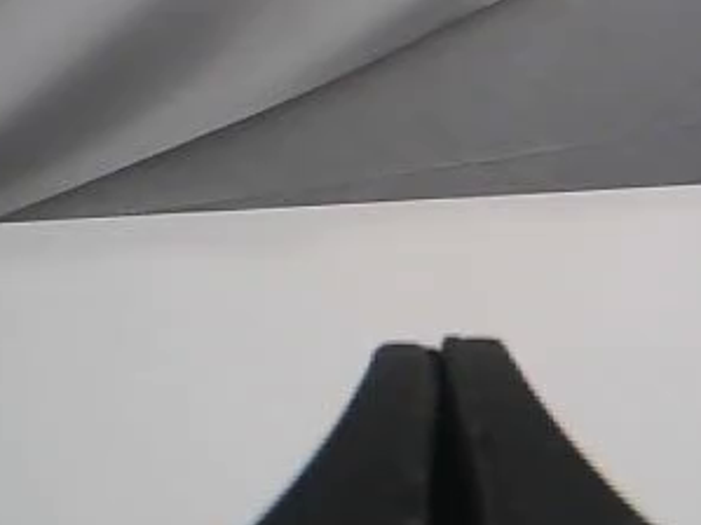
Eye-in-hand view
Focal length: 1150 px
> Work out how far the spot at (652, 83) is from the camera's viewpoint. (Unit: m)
About 0.712 m from the camera.
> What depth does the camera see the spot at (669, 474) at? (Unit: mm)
Its depth is about 311 mm.
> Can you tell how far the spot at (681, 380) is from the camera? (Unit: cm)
About 34.2 cm from the camera.
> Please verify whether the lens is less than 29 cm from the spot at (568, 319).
no
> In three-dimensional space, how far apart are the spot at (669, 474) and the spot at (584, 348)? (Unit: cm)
Around 6.2 cm.
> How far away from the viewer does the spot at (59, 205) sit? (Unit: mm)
Depth: 795 mm.
